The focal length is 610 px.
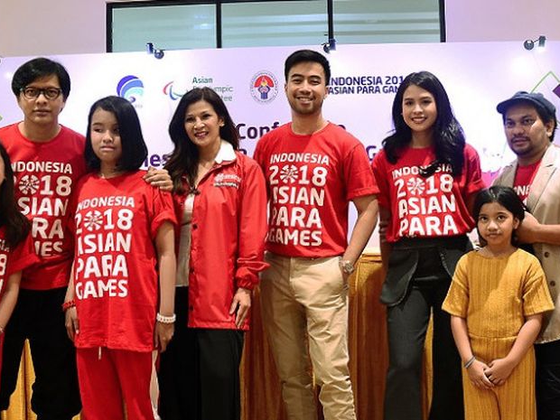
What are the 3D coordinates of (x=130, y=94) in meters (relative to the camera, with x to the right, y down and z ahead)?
(-1.16, -0.90, 4.77)

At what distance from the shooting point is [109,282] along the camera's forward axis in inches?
89.9

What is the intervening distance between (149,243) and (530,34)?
179 inches

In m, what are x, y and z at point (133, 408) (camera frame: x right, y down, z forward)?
(-0.54, 0.73, 2.25)

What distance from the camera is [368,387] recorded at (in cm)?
307

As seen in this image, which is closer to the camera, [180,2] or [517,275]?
[517,275]

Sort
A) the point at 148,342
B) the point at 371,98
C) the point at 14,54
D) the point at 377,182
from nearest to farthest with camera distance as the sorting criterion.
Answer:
the point at 148,342
the point at 377,182
the point at 371,98
the point at 14,54

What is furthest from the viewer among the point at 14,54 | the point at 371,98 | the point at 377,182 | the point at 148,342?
the point at 14,54

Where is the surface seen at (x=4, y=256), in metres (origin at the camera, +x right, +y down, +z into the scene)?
(-1.06, 0.18, 2.37)

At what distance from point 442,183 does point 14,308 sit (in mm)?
1813

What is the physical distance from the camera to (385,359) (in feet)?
10.0

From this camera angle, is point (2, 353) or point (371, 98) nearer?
point (2, 353)

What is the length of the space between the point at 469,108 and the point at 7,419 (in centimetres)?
370

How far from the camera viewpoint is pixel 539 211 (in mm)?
2425

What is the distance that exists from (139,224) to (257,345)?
104cm

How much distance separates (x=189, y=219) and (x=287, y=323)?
626mm

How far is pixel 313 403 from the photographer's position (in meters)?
2.65

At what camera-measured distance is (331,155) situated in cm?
264

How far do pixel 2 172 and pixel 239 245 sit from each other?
0.96m

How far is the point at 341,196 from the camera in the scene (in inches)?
105

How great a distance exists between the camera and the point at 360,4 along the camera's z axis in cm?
606

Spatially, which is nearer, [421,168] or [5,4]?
[421,168]

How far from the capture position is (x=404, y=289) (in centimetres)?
253
